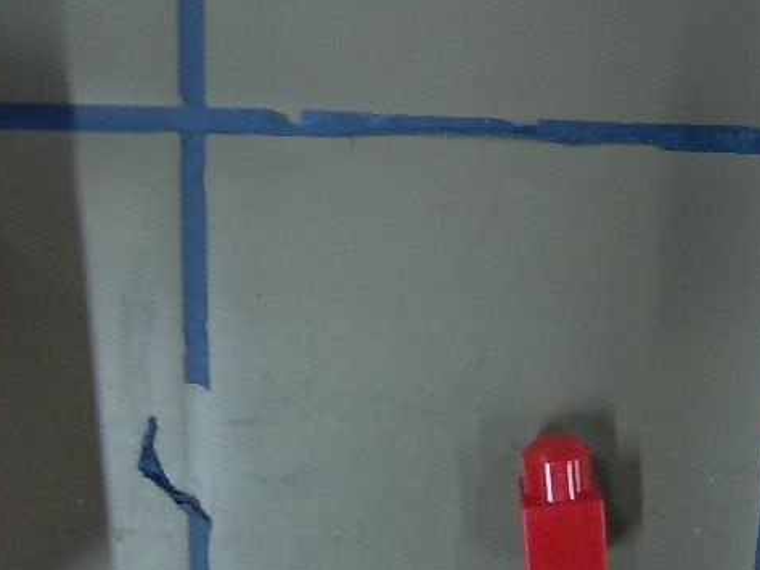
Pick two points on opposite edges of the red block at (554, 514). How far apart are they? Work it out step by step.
Real size ≈ 3.0 cm
Edge pixels: (523, 516), (603, 511)
Apparent size = √((603 - 523)² + (516 - 511)²) = 80 px
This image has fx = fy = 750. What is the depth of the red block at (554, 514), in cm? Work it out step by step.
Depth = focal length × real size / apparent size = 750 × 3.0 / 80 = 28.1 cm
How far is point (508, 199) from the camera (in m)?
0.287
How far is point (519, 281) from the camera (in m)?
0.293
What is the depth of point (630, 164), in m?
0.284
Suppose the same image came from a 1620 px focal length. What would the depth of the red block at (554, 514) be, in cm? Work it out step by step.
Depth = focal length × real size / apparent size = 1620 × 3.0 / 80 = 60.8 cm
